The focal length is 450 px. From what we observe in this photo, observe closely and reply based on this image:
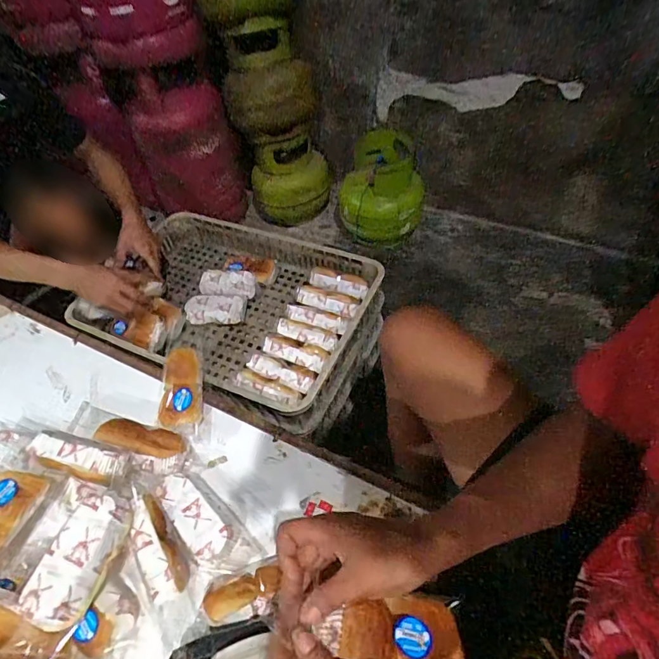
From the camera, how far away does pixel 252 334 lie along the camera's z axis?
1001mm

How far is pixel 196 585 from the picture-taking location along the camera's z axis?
1.943 feet

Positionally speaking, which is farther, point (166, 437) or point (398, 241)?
point (398, 241)

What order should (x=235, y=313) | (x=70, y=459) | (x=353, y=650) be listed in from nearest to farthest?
1. (x=353, y=650)
2. (x=70, y=459)
3. (x=235, y=313)

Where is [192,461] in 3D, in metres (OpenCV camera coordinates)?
(-0.211, 0.204, 0.689)

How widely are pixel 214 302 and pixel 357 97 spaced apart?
29.02 inches

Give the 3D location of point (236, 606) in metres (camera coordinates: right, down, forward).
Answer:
(-0.109, 0.323, 0.520)

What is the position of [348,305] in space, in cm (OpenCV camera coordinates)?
(4.0, -5.2, 95.0)

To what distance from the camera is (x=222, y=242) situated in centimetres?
118.4

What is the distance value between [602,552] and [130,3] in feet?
4.840

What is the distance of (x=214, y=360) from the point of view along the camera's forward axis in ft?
3.126

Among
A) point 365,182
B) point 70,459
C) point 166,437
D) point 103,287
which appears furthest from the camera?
point 365,182

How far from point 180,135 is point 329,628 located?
56.60 inches

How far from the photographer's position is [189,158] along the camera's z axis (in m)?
1.511

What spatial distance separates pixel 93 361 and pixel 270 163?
867 mm

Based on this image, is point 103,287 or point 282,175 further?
point 282,175

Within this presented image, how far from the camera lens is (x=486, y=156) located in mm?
1234

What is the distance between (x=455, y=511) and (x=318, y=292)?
0.653 m

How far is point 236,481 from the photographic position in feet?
2.219

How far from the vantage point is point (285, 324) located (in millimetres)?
926

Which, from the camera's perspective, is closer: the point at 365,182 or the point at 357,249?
the point at 365,182

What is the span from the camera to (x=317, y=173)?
1417 mm

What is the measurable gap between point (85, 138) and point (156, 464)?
32.13 inches
